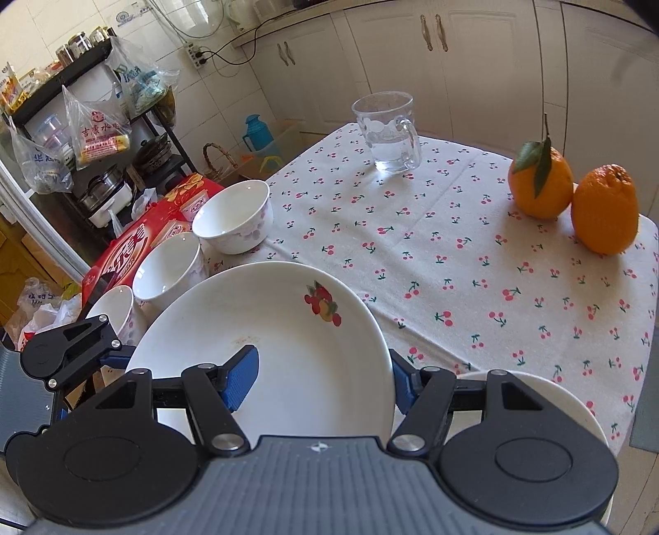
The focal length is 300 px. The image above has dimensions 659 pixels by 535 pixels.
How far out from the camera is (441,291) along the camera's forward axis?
25.9 centimetres

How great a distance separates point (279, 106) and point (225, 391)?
1.960 meters

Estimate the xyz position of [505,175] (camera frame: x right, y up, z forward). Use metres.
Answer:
(0.237, 0.137, 0.322)

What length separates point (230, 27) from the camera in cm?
127.1

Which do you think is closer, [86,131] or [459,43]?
[459,43]

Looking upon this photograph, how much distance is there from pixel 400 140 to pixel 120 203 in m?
1.240

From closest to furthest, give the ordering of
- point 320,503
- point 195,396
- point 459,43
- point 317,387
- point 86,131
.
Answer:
1. point 320,503
2. point 195,396
3. point 317,387
4. point 459,43
5. point 86,131

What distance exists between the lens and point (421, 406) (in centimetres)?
7.1

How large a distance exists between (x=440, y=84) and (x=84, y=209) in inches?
59.96

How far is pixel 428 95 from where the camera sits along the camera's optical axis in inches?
38.14

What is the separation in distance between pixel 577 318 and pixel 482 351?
0.320 feet

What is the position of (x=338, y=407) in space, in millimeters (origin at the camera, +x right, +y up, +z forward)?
(9, -57, 133)

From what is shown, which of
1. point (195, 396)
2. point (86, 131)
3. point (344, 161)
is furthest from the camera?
point (86, 131)

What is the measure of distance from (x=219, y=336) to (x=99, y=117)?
128.2cm

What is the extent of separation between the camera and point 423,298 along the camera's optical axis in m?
0.263

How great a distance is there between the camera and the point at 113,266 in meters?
0.583

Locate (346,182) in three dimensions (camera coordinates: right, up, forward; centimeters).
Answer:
(3.8, 14.1, 41.4)

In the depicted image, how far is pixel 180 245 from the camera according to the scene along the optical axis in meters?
0.375

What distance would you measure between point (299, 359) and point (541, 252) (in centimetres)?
25.6

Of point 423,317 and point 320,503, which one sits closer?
point 320,503

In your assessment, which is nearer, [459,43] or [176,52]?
[459,43]

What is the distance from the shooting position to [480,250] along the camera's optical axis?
272 mm

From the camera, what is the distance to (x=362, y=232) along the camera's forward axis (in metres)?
0.336
